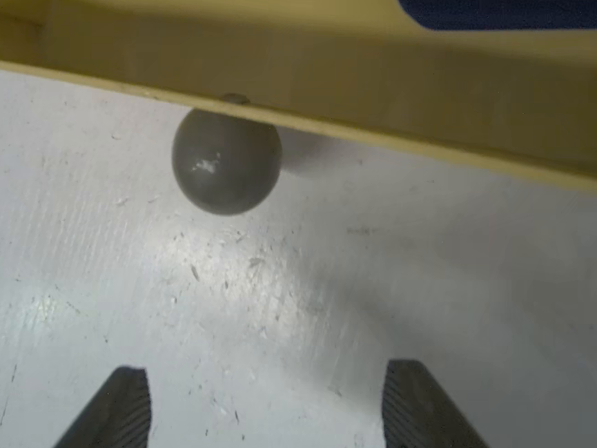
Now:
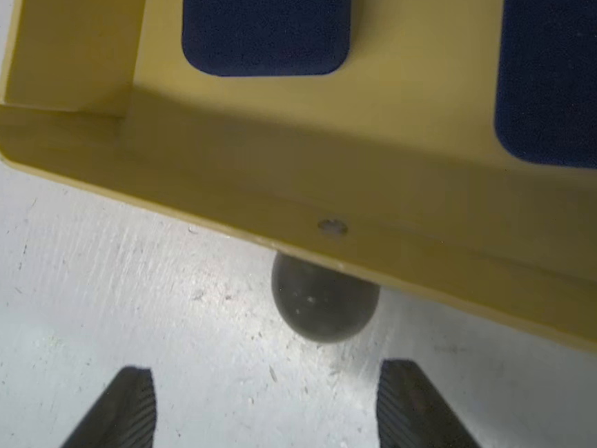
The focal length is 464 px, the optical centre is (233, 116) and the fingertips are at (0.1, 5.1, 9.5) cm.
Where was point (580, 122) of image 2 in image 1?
out of view
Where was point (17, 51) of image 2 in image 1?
out of view
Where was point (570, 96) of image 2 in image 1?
out of view
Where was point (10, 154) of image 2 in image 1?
out of view
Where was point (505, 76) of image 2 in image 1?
out of view
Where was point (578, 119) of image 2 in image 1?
out of view
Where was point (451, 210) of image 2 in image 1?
[361, 87]
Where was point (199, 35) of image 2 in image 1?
out of view
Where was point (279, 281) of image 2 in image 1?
[179, 151]
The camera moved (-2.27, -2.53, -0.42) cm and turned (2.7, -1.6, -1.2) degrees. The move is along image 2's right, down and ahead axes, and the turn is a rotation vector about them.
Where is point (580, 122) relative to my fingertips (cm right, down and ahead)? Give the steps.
In image 1: out of view, so can't triangulate
Depth by eye: about 10.8 cm
Right of the camera = (x - centre x) * depth / focal length = (580 - 233) * 10.8 / 464 = 8.1 cm
Down from the camera = (y - centre y) * depth / focal length = (122 - 116) * 10.8 / 464 = 0.1 cm
From the fingertips = (right, down, depth) - fingertips = (8.1, 0.1, 10.8) - (0.1, 5.1, 9.5) = (8.0, -5.0, 1.3) cm
If I closed now, would that point be between the fingertips? no
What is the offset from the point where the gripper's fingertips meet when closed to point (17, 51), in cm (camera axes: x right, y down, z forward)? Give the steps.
In image 1: out of view, so can't triangulate
Depth by eye: about 13.9 cm
Right of the camera: about -6.5 cm
Down from the camera: about -1.8 cm
From the fingertips = (right, down, depth) - fingertips = (-6.5, -1.8, 13.9) - (0.1, 5.1, 9.5) = (-6.6, -6.9, 4.4) cm
If I closed now, would that point be between the fingertips? no
